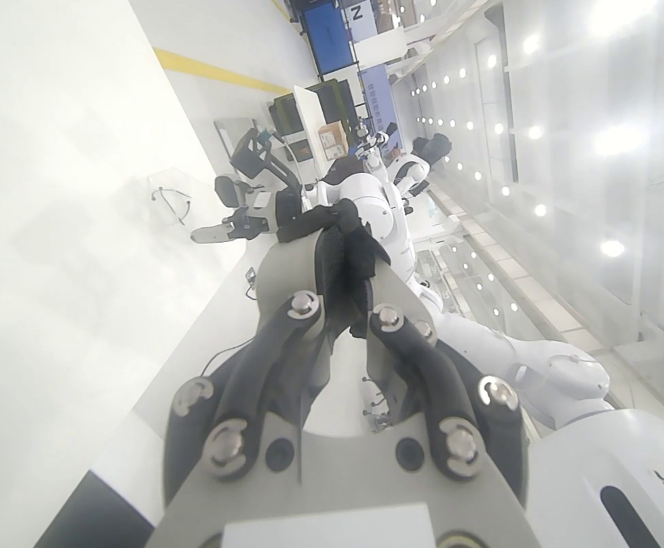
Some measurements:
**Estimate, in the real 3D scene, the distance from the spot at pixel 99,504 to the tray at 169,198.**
0.58 m

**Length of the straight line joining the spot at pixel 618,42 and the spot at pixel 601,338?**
4.69 m

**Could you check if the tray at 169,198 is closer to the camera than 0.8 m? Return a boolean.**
true

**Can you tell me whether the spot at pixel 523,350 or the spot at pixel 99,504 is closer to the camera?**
the spot at pixel 523,350

